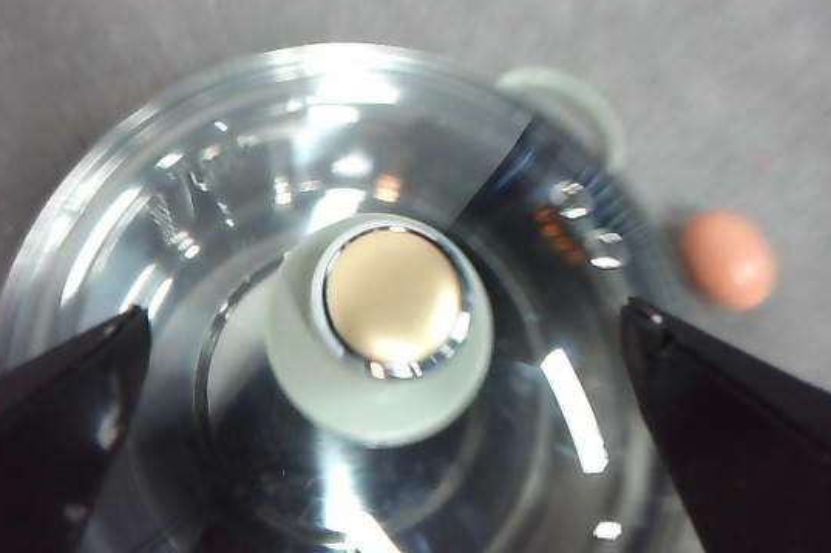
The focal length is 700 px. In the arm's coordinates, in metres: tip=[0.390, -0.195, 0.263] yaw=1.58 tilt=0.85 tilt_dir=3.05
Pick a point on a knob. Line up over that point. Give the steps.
Knob: pixel (393, 323)
Where the gripper would land: (355, 408)
Gap right in the picture ≈ 0.008 m
Gap up in the picture ≈ 0.018 m
Picture right, in the arm's axes = (cos(yaw), sin(yaw)) = (cos(1.58), sin(1.58)) = (-0.009, 1.000)
Picture up, in the arm's axes = (-sin(yaw), cos(yaw)) = (-1.000, -0.009)
Move = gap right · picture right + gap up · picture up = 0.008 · (-0.009, 1.000) + 0.018 · (-1.000, -0.009) = (-0.018, 0.008) m
New position = tip + move = (0.390, -0.195) + (-0.018, 0.008) = (0.372, -0.187) m
Distance to move = √((-0.018)² + 0.008²) = 0.01970 m
Lined up before moving (within 0.02 m)? 0.01970 < 0.02, so yes
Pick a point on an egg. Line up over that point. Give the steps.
Egg: pixel (728, 260)
Where the gripper would land: (355, 408)
Gap right in the picture ≈ 0.217 m
Gap up in the picture ≈ 0.109 m
Picture right, in the arm's axes = (cos(yaw), sin(yaw)) = (cos(1.58), sin(1.58)) = (-0.009, 1.000)
Picture up, in the arm's axes = (-sin(yaw), cos(yaw)) = (-1.000, -0.009)
Move = gap right · picture right + gap up · picture up = 0.217 · (-0.009, 1.000) + 0.109 · (-1.000, -0.009) = (-0.111, 0.216) m
New position = tip + move = (0.390, -0.195) + (-0.111, 0.216) = (0.279, 0.021) m
Distance to move = √((-0.111)² + 0.216²) = 0.243 m
Lined up before moving (within 0.02 m)? 0.243 ≥ 0.02, so no
